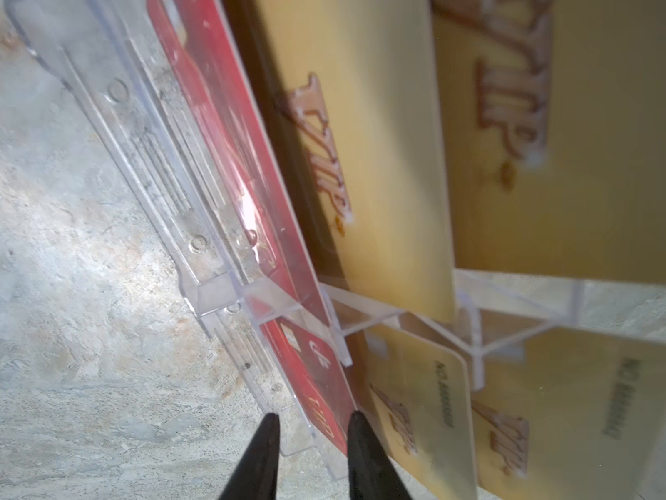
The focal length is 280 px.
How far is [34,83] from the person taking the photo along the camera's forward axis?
0.315 ft

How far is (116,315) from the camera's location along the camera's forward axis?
129mm

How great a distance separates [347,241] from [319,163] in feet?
0.062

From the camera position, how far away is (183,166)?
0.386ft

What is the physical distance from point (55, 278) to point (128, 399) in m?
0.075

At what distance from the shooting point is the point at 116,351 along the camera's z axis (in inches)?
5.33

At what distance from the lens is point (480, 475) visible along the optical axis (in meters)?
0.105

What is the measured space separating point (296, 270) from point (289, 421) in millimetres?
154

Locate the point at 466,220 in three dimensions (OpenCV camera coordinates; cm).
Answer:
(2.8, -0.6, 6.3)

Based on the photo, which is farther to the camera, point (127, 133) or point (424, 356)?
point (127, 133)

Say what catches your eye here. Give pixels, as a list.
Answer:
- clear acrylic stand (130, 143)
- red card (316, 390)

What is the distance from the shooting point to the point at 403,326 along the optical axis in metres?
0.075

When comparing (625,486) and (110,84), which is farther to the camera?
(110,84)

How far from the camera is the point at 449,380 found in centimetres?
7.1

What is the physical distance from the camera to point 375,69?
4.7 centimetres

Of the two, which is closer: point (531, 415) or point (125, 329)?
point (531, 415)

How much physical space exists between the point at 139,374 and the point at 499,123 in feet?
0.606

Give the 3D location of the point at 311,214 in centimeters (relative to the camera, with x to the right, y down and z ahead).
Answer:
(-0.6, -0.8, 7.6)
